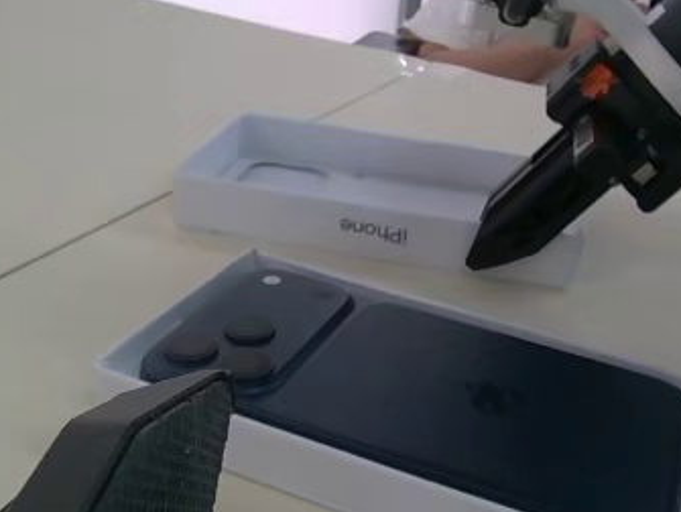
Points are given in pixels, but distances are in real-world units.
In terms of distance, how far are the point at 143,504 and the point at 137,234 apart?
1.020 ft

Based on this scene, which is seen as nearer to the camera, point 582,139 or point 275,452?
point 275,452

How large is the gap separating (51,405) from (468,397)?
0.434ft

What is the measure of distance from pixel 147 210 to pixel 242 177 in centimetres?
5.9

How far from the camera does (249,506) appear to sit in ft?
0.736

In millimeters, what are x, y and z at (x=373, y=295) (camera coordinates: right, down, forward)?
(12, 15, 294)

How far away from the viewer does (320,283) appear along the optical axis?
295mm

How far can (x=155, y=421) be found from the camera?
0.081m

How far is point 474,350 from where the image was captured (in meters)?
0.266

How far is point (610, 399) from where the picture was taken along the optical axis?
9.61 inches

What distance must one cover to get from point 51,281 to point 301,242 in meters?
0.106

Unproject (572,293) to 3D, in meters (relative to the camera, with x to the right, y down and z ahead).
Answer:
(0.104, 0.017, 0.351)

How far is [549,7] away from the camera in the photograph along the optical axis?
0.276 m

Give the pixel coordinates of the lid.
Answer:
(375, 192)

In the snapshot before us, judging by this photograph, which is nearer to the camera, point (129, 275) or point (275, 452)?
point (275, 452)

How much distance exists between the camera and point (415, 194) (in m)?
0.431

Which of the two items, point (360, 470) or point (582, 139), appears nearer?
point (360, 470)

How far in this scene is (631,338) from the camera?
32.0 cm
